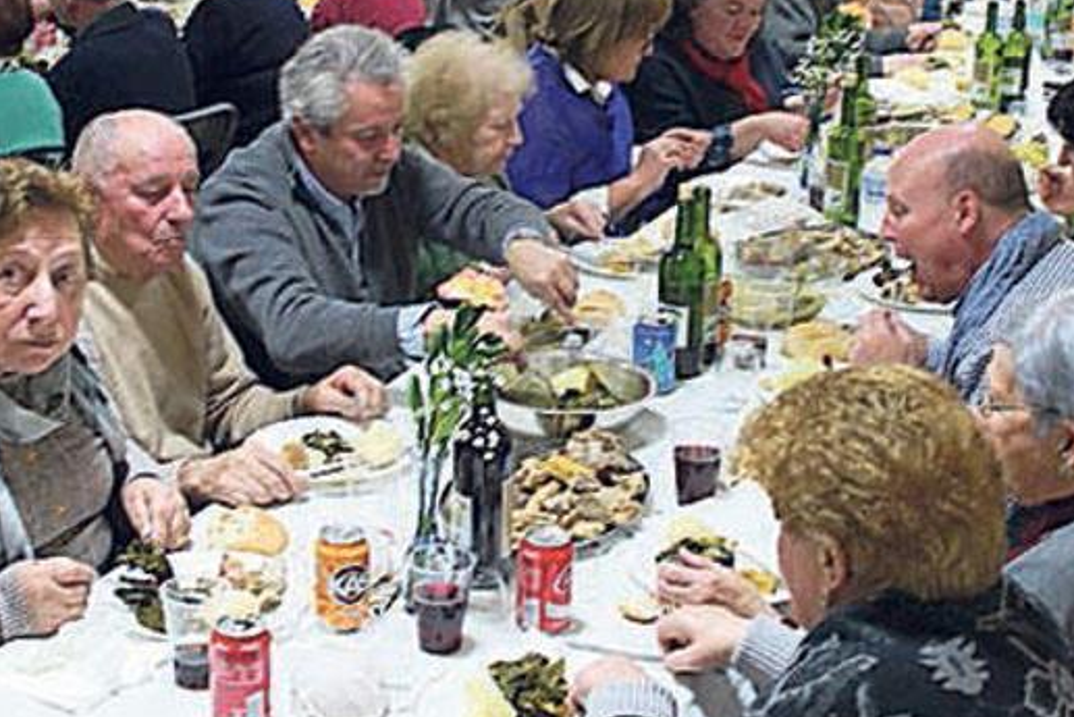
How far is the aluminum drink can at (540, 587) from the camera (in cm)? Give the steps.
Edges: (544, 525), (542, 633)
Physical size ~ 12.5 cm
Apparent size = sqrt((544 - 542)**2 + (633 - 525)**2) = 108 px
Focal length ~ 1990 px
Depth = focal length * physical size / apparent size = 1990 * 12.5 / 108 = 230.3 cm
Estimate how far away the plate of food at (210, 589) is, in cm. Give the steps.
Edges: (108, 577), (286, 589)
Physical size ~ 21.3 cm
Apparent size = sqrt((286 - 108)**2 + (589 - 577)**2) = 178 px
Depth = focal length * physical size / apparent size = 1990 * 21.3 / 178 = 238.1 cm
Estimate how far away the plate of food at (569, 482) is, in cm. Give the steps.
Edges: (507, 489), (650, 489)
Physical size ~ 18.9 cm
Apparent size = 650 - 507 = 143 px
Depth = focal length * physical size / apparent size = 1990 * 18.9 / 143 = 263.0 cm
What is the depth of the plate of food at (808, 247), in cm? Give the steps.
Edges: (740, 240), (881, 260)
Physical size ~ 27.7 cm
Apparent size = sqrt((881 - 740)**2 + (260 - 240)**2) = 142 px
Depth = focal length * physical size / apparent size = 1990 * 27.7 / 142 = 388.2 cm
